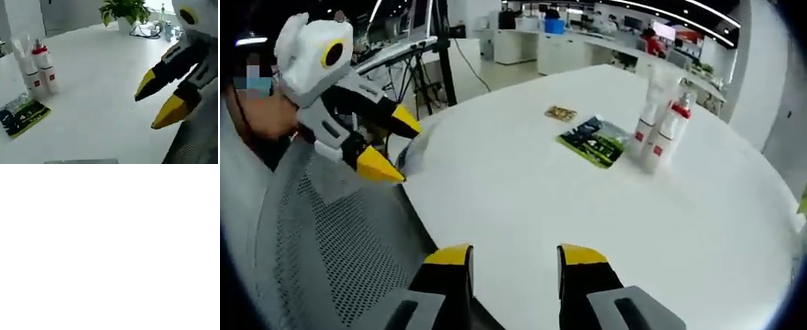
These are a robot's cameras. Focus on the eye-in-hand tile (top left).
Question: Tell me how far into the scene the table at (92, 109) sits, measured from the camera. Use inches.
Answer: about 14.0 inches

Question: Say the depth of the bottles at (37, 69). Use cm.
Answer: about 38.3 centimetres

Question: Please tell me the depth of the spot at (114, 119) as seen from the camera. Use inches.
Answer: about 12.7 inches

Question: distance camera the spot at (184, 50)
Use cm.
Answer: about 19.9 centimetres

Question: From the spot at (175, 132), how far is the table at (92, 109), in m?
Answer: about 0.188 metres

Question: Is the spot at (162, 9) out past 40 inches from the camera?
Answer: yes

